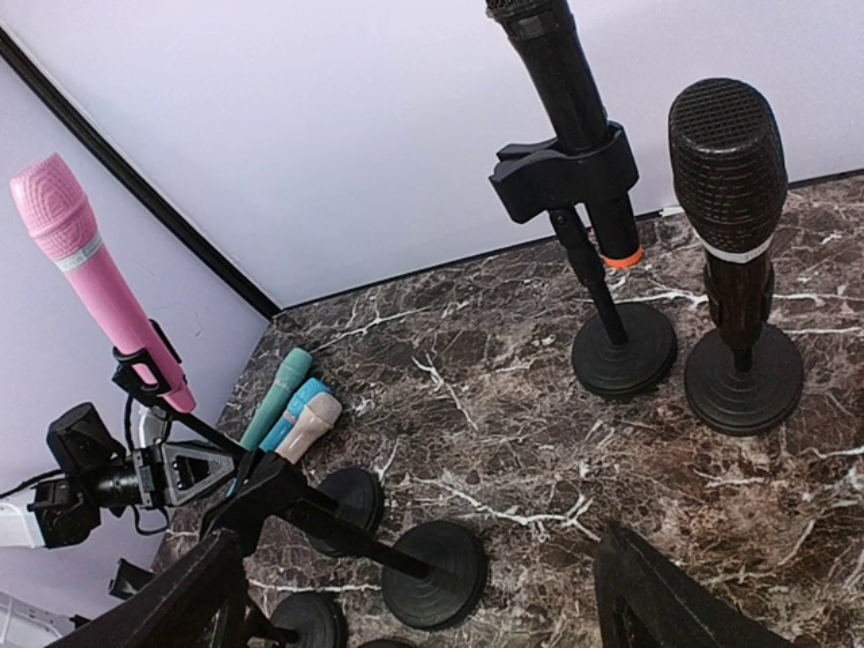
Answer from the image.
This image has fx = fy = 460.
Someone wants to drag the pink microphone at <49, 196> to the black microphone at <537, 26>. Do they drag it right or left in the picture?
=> right
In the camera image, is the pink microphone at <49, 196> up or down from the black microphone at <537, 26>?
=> down
